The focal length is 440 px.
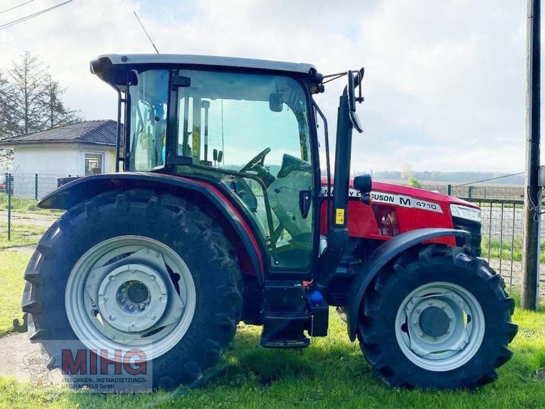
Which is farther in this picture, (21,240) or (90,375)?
(21,240)

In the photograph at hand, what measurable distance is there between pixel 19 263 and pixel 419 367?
264 inches

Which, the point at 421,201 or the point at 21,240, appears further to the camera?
the point at 21,240

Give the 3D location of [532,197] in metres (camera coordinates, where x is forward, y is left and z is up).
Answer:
(5.66, -3.32, 0.09)

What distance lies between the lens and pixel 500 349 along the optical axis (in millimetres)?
3238

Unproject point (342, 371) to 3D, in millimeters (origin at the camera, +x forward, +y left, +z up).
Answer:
(3598, -572, -1352)

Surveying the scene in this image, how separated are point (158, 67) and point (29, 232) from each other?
9550 millimetres

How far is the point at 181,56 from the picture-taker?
324 cm

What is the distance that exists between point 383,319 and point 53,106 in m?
33.3

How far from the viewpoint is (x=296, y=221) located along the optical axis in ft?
11.5

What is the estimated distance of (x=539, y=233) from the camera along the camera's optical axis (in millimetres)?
5707

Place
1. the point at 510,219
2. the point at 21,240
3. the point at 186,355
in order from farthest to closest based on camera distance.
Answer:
1. the point at 21,240
2. the point at 510,219
3. the point at 186,355

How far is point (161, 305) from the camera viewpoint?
10.5ft

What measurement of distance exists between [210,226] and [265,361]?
4.37 feet

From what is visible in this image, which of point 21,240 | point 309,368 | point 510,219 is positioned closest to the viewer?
point 309,368

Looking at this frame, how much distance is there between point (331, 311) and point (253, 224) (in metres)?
2.46

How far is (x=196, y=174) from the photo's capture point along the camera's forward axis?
340 cm

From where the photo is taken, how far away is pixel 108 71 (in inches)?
136

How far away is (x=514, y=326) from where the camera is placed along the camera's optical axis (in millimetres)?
3281

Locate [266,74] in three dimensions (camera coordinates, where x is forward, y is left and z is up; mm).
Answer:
(3365, 47, 987)

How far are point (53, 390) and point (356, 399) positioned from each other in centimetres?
212

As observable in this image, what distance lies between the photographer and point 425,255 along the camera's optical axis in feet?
10.8
